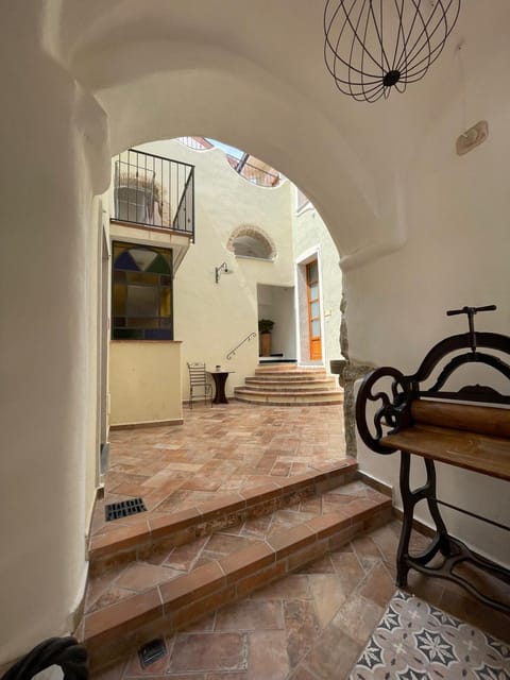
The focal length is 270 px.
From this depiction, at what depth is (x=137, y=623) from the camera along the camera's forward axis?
1079 millimetres

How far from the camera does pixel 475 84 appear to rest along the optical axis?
4.79 ft

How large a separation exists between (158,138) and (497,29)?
6.13 feet

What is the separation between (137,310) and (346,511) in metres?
4.66

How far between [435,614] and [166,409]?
3.50m

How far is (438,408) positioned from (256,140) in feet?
6.39

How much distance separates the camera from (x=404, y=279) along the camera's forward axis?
187 centimetres

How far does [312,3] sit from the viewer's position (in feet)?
4.09

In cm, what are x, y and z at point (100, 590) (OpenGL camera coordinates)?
(-69, -111, -120)

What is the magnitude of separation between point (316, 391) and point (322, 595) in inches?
169

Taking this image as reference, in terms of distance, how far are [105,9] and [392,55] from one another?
1.43 m

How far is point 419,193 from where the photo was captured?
1.78 m

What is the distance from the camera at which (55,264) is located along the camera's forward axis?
3.02 ft

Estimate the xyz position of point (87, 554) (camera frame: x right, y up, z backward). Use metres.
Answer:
(-0.79, -1.01, -1.28)

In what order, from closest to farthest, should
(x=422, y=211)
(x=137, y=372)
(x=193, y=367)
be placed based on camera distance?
(x=422, y=211), (x=137, y=372), (x=193, y=367)

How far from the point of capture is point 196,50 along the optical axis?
1.29m

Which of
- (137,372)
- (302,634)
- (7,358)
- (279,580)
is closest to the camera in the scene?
(7,358)

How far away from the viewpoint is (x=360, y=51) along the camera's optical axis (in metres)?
1.44

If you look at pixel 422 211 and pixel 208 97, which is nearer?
pixel 208 97

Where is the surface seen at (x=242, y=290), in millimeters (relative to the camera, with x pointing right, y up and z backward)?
(-320, 1295, -7078)

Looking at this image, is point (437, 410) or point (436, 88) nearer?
point (437, 410)

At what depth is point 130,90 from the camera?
1.25 m

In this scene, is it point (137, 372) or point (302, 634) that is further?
point (137, 372)
